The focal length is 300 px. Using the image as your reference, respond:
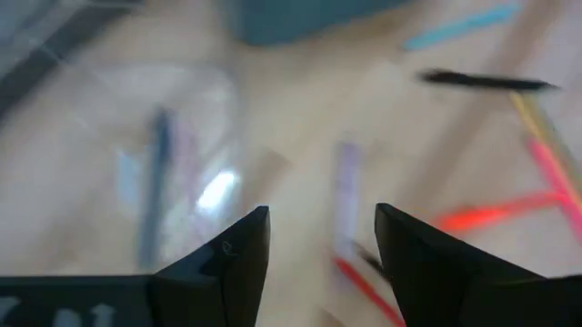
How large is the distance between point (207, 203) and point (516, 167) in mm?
299

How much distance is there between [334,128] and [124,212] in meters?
0.201

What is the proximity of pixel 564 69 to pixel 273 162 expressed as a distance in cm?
33.0

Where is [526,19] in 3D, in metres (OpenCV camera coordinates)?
(0.258, -0.163, 0.323)

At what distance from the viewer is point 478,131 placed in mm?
293

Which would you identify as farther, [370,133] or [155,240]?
[370,133]

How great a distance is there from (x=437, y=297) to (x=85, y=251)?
0.274m

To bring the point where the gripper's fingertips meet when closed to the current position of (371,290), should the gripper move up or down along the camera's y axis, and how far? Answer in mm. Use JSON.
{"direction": "down", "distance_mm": 89}

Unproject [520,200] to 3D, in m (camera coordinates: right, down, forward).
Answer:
(0.220, 0.033, 0.283)

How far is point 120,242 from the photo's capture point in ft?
0.807

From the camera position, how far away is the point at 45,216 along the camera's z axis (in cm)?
24.5

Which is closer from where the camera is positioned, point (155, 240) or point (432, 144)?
point (155, 240)

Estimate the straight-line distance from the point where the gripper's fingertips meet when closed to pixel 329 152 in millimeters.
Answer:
171

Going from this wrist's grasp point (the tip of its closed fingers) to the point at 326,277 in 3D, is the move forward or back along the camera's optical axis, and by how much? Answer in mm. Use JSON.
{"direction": "forward", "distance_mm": 145}

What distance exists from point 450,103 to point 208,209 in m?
0.257

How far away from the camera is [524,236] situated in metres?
0.277

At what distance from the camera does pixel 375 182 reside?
27.4 centimetres

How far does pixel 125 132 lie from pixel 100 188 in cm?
5.3

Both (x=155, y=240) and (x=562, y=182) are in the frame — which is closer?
(x=155, y=240)

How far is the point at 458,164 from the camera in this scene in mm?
285

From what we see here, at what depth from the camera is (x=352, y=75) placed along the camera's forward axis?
293 mm

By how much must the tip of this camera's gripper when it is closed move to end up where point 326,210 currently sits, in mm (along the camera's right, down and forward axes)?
(19, 21, 156)

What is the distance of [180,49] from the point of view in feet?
0.927

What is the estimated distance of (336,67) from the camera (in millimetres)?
293

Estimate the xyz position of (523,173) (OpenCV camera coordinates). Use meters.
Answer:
(0.227, 0.007, 0.289)
